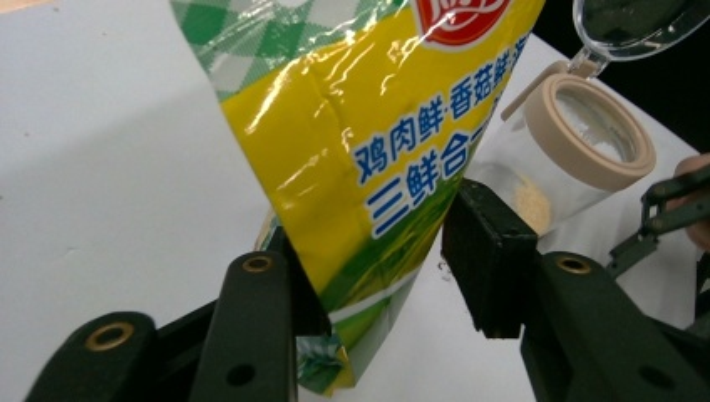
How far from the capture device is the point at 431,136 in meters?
0.07

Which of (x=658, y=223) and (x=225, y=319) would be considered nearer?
(x=225, y=319)

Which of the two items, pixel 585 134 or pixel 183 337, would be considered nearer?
pixel 183 337

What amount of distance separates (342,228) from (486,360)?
188mm

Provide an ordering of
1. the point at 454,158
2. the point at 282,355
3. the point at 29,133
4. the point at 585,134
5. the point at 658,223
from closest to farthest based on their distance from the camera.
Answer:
1. the point at 282,355
2. the point at 454,158
3. the point at 29,133
4. the point at 658,223
5. the point at 585,134

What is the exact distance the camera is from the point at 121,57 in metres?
0.24

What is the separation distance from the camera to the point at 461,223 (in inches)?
3.62

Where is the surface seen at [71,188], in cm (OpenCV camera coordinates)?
(-14.8, -0.7, 18.7)

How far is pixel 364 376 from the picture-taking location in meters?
0.19

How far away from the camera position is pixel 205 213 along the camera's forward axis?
0.667 ft

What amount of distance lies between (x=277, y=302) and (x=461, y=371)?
17.7 cm

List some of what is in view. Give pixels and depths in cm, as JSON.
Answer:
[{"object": "pouch", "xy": [369, 158], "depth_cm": 6.2}]

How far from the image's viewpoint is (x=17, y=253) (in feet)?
0.54

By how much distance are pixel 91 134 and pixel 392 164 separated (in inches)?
8.38

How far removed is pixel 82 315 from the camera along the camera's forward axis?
16.1cm

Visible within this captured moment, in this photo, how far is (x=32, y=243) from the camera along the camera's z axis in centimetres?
16.9

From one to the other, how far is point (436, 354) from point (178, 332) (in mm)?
170

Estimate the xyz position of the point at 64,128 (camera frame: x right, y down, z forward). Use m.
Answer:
(-0.163, -0.041, 0.202)
